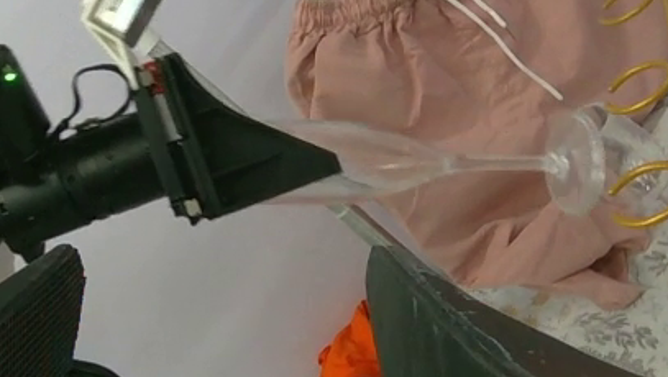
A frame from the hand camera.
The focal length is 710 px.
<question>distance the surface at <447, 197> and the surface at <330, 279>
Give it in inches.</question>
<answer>10.8 in</answer>
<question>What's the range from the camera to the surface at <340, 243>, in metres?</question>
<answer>0.959 m</answer>
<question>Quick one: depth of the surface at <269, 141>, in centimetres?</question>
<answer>41.9 cm</answer>
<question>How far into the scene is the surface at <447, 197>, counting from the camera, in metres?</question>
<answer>0.738 m</answer>
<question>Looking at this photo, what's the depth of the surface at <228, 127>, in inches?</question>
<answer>16.2 in</answer>
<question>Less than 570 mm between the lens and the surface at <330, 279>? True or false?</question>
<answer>false</answer>
